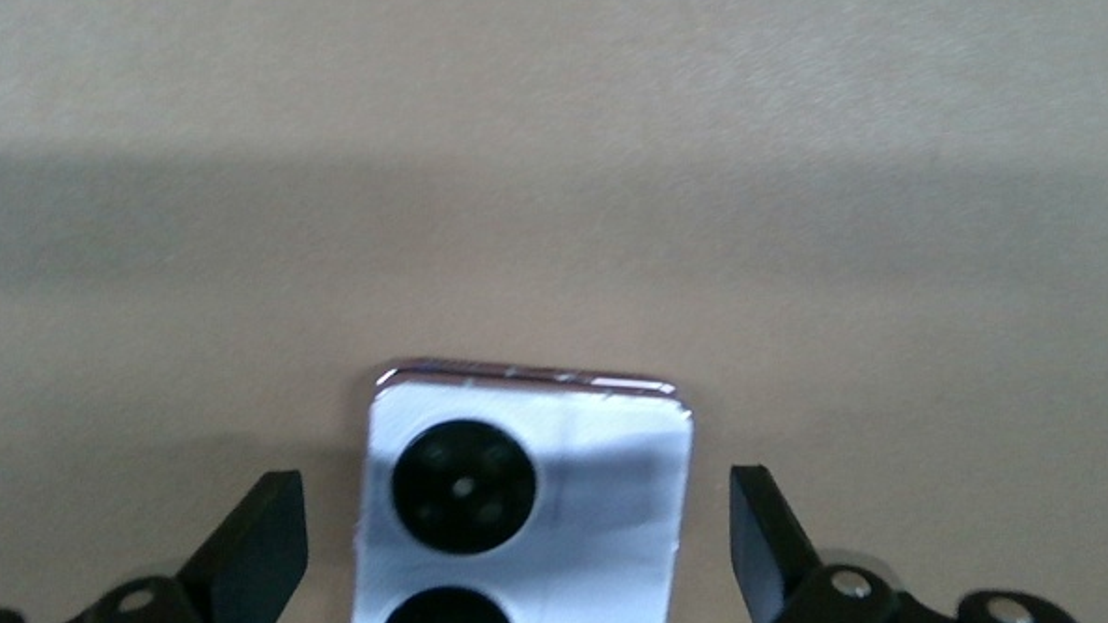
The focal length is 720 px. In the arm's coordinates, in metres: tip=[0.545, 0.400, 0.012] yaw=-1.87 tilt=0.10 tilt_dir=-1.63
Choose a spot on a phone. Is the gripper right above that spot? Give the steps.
Phone: at (525, 513)
Going straight down, the gripper lands at: (518, 480)
Offset right in the image ~ 0.001 m
Offset up in the image ~ -0.006 m
Image right, in the arm's axes = (cos(yaw), sin(yaw)) = (cos(-1.87), sin(-1.87)) = (-0.295, -0.956)
Image up, in the arm's axes = (-sin(yaw), cos(yaw)) = (0.956, -0.295)
Move = offset right * image right + offset up * image up = 0.001 * (-0.295, -0.956) + (-0.006) * (0.956, -0.295) = (-0.006, 0.001) m
Target = tip + move = (0.545, 0.400) + (-0.006, 0.001) = (0.539, 0.401) m
Distance to move = sqrt((-0.006)**2 + 0.001**2) = 0.006 m
Lined up (within 0.02 m)? 0.006 < 0.02, so yes
